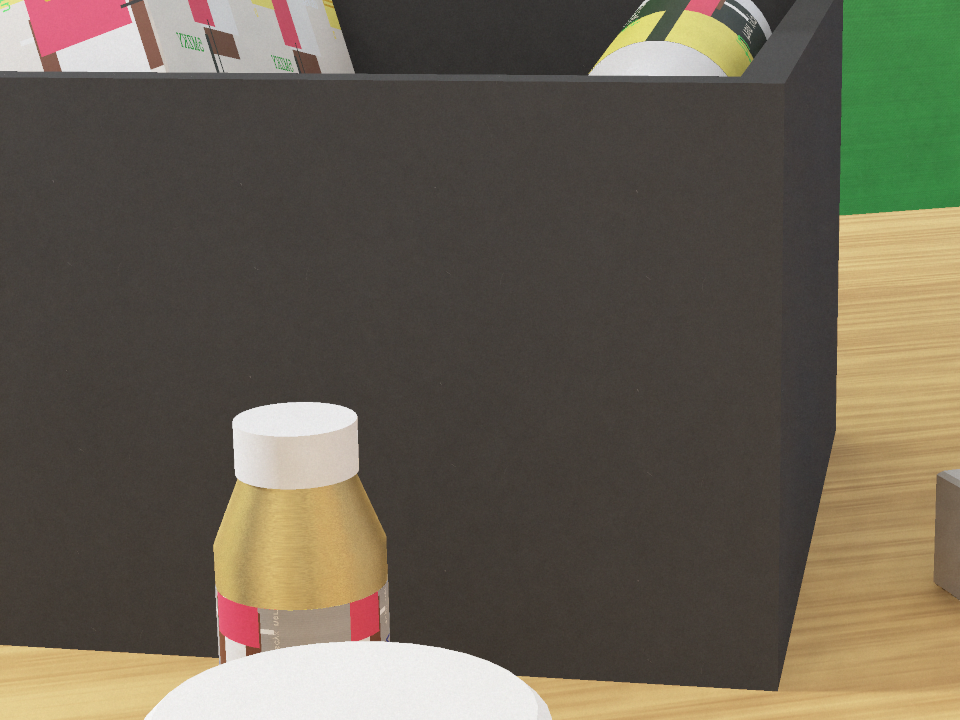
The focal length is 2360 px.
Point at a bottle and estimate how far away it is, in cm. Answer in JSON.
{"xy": [298, 536], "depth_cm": 55.7}
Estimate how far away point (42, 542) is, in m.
0.69
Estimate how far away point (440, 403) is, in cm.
65.8
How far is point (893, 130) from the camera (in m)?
4.08
